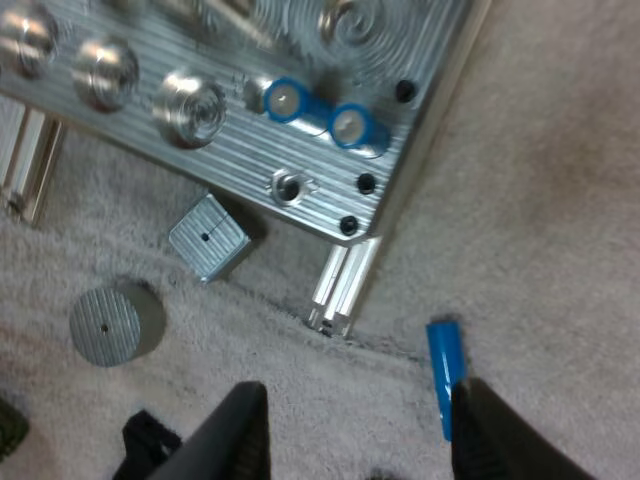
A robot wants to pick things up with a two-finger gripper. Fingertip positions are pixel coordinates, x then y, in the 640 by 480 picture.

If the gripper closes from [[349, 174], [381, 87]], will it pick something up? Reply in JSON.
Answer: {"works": true}

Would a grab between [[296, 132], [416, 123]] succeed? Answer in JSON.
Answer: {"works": false, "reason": "blocked"}

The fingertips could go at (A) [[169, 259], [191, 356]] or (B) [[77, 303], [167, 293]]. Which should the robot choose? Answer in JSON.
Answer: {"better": "B", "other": "misses"}

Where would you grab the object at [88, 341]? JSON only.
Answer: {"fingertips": [[106, 268], [142, 373]]}

